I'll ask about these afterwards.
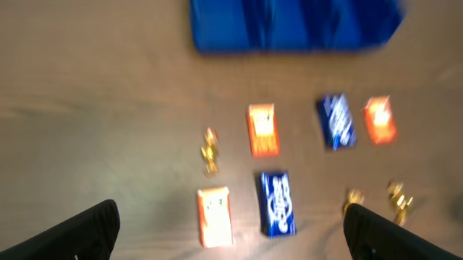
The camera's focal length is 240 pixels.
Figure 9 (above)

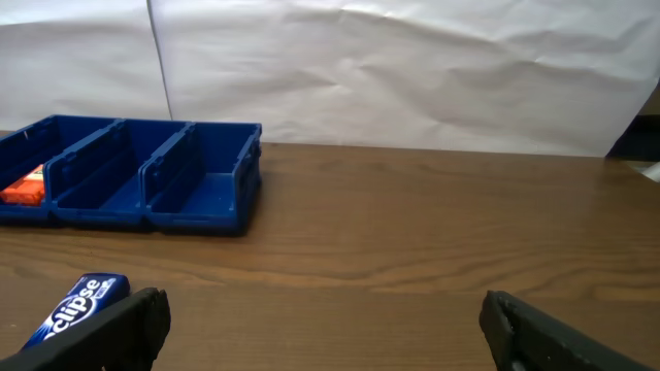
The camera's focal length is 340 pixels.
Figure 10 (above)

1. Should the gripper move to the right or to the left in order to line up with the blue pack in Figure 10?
Left
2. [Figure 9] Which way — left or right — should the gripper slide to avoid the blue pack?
Left
